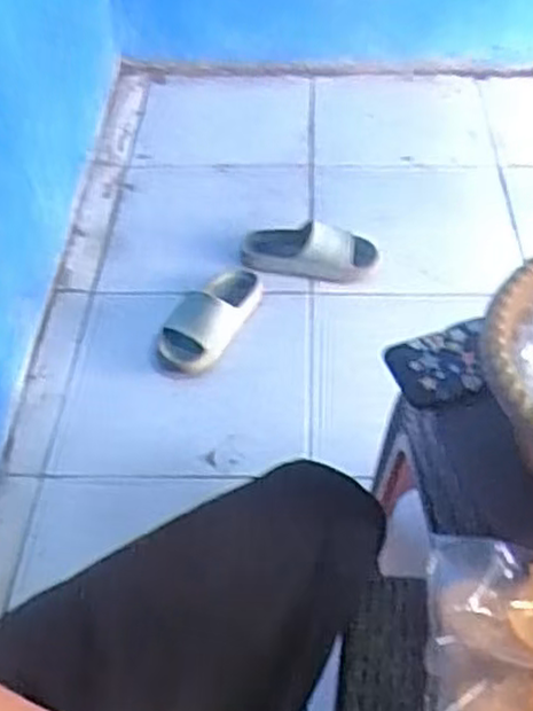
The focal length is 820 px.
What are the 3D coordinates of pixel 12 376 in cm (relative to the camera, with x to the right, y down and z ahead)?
(-42.2, 3.5, 137.4)

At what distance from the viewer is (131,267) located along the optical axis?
5.280 feet

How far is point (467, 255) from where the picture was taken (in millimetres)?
1766

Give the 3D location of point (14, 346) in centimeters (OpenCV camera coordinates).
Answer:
(-41.8, -1.5, 137.5)

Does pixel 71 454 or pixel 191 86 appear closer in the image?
pixel 71 454

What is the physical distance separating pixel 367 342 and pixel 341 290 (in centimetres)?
14.0

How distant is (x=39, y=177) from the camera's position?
1.444 m

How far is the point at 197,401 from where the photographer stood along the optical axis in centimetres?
137.7

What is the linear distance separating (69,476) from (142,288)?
407 millimetres

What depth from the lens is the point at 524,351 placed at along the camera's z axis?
2.106 ft

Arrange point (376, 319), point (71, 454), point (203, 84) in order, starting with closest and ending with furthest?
point (71, 454) → point (376, 319) → point (203, 84)

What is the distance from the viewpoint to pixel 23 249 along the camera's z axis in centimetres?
139.0

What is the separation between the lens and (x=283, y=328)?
1.474 meters

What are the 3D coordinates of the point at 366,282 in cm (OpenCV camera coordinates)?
(18.7, -13.6, 152.1)

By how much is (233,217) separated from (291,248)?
19.2 centimetres

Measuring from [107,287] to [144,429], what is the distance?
345 millimetres

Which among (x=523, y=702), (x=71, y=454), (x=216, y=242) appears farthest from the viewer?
(x=216, y=242)

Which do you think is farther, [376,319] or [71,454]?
[376,319]

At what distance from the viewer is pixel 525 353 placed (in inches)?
25.24

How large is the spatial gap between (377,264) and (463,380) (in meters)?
0.806

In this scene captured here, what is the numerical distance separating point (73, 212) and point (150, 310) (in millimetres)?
331

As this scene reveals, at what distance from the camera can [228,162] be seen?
70.60 inches

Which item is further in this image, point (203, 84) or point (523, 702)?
point (203, 84)
